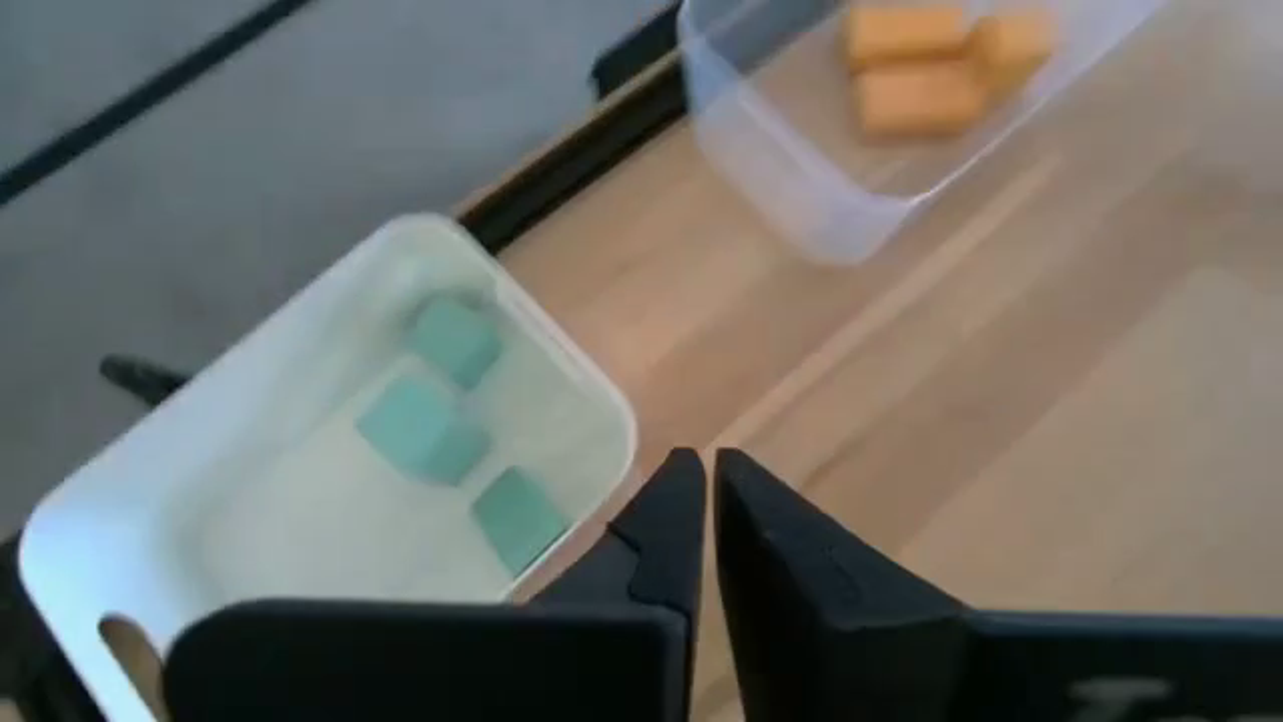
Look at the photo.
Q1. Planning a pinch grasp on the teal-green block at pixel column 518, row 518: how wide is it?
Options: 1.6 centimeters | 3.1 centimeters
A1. 3.1 centimeters

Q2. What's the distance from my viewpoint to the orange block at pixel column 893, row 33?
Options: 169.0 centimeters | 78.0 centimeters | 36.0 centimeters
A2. 36.0 centimeters

